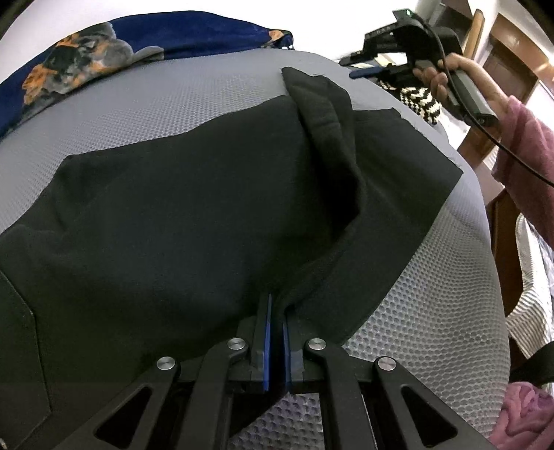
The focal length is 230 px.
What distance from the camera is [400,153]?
257 millimetres

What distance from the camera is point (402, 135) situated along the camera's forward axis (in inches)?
11.65

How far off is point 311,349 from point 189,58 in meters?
0.491

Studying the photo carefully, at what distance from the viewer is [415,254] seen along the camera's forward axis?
16.9 cm

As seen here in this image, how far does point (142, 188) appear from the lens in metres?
0.134

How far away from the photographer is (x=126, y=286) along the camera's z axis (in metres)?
0.104

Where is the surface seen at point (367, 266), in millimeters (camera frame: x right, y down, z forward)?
(62, 28, 146)

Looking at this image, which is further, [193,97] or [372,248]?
[193,97]

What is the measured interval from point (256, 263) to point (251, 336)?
55 millimetres

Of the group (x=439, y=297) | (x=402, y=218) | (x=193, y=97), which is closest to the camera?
(x=439, y=297)

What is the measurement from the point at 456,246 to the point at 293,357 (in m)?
0.230

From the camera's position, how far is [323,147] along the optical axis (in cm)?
18.7

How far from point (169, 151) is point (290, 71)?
30.4 centimetres

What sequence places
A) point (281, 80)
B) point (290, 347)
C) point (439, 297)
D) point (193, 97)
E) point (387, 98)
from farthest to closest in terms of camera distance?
1. point (387, 98)
2. point (281, 80)
3. point (193, 97)
4. point (439, 297)
5. point (290, 347)

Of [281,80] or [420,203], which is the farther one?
[281,80]

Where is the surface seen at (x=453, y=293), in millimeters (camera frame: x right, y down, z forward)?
(164, 60, 155)

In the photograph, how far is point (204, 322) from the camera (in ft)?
0.347

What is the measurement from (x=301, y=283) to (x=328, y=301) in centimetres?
2.1

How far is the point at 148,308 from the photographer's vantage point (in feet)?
0.336

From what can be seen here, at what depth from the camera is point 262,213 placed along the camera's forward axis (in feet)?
0.487

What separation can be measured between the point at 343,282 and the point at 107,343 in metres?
0.147

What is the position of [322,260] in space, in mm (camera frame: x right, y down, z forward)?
(27, 21, 132)

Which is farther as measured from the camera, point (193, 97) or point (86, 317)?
point (193, 97)
